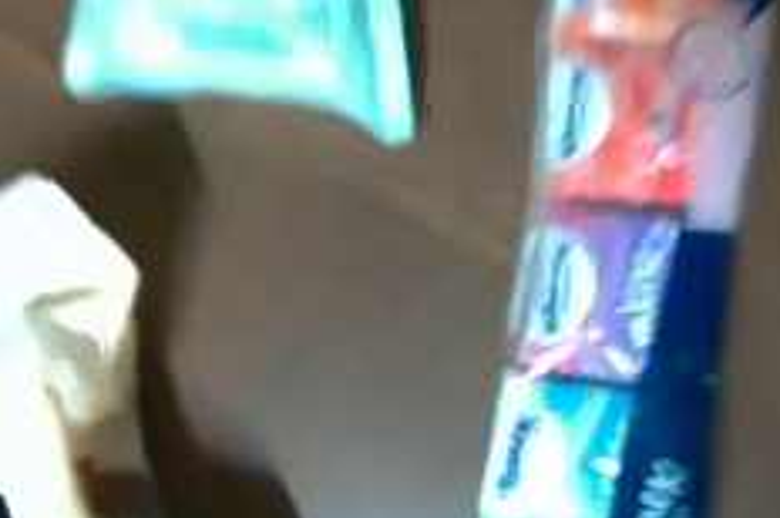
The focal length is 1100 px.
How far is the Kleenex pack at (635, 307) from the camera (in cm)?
34.8
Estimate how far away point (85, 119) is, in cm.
41.3
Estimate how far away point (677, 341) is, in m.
0.337
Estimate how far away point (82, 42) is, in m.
0.394
